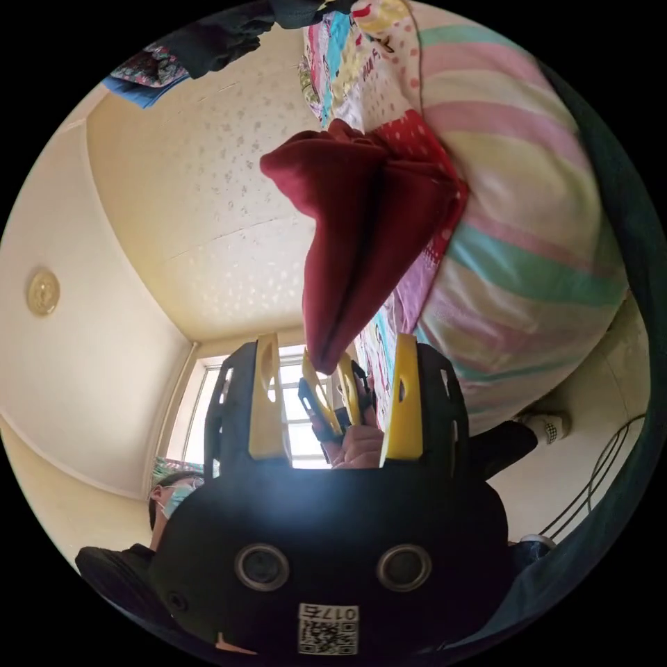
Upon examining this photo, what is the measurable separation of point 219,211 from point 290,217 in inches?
27.46

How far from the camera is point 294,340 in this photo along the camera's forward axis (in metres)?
2.445

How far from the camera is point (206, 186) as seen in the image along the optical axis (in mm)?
1209

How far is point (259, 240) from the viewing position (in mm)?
1682

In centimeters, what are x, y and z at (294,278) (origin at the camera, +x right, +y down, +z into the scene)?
(-40.9, -66.5, 203.9)

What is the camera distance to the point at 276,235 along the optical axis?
5.473 ft

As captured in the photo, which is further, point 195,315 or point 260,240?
point 195,315

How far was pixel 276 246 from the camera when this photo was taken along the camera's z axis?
175.8 cm

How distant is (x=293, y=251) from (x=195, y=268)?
1185 mm

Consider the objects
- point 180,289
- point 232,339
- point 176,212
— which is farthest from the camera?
point 232,339

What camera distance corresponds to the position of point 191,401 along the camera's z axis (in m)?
2.471

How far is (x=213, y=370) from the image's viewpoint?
2.867m

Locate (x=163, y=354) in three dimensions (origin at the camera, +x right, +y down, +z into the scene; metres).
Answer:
(-2.488, 0.224, 2.226)

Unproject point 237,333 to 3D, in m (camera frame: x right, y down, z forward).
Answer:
(-1.402, -0.082, 2.672)

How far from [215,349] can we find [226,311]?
2.649 feet

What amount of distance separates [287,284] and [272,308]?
0.425m

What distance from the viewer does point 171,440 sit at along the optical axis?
1.976 meters

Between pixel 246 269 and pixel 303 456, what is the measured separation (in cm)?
202.8

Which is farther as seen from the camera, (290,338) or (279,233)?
(290,338)

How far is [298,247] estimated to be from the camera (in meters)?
1.780

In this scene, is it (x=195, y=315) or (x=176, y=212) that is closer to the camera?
(x=176, y=212)

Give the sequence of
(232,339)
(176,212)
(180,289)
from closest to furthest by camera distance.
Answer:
(176,212) → (180,289) → (232,339)

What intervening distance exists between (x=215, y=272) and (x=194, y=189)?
94.4cm
